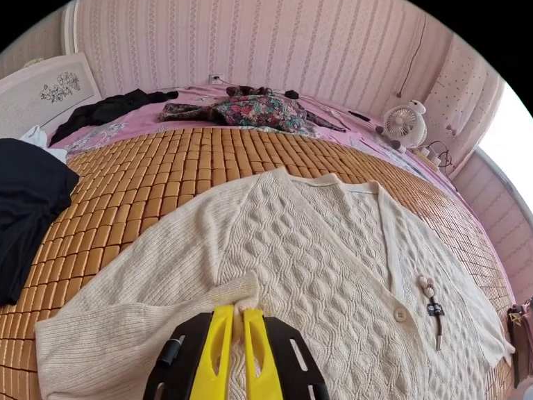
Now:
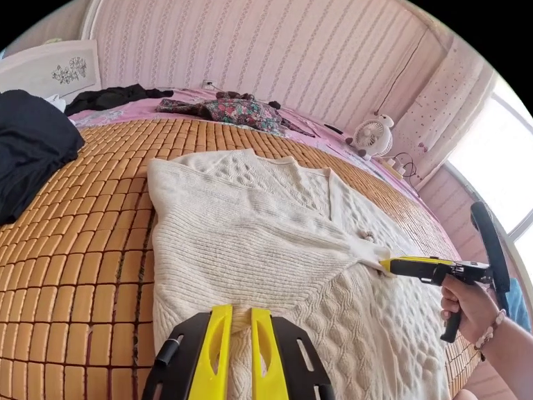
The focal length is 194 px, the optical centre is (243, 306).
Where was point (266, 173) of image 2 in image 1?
[307, 208]
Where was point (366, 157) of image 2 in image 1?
[401, 150]
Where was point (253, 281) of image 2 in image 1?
out of view
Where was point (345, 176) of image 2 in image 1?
[390, 185]
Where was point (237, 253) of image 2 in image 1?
hidden
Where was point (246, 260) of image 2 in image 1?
hidden
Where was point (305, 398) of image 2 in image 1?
on the gripper
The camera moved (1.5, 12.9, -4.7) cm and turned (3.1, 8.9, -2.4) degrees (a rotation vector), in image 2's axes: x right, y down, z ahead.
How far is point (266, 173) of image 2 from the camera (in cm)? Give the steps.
In image 1: (307, 208)
Lens distortion: too large to triangulate
Depth by eye ~ 32.4 cm
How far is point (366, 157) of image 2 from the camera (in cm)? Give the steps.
In image 1: (401, 150)
Lens distortion: too large to triangulate
Depth by eye ~ 76.2 cm
